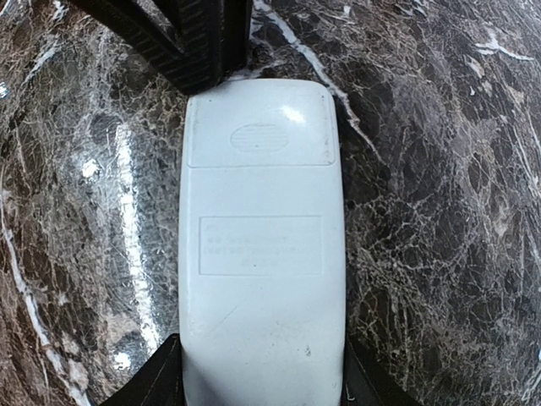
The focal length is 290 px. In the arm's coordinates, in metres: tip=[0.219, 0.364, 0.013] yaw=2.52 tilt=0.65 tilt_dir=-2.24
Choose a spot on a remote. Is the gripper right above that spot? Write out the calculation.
Remote: at (260, 255)
Spot straight below the gripper: (263, 350)
Offset right in the image ~ -0.001 m
Offset up in the image ~ 0.034 m
Image right, in the arm's axes = (cos(yaw), sin(yaw)) = (cos(2.52), sin(2.52)) = (-0.813, 0.582)
Image up, in the arm's axes = (-sin(yaw), cos(yaw)) = (-0.582, -0.813)
Move = offset right * image right + offset up * image up = -0.001 * (-0.813, 0.582) + 0.034 * (-0.582, -0.813) = (-0.019, -0.028) m
Goal = tip + move = (0.219, 0.364) + (-0.019, -0.028) = (0.200, 0.336) m
Length of the move = sqrt((-0.019)**2 + (-0.028)**2) = 0.034 m
Lined up (within 0.02 m)? 0.034 >= 0.02, so no
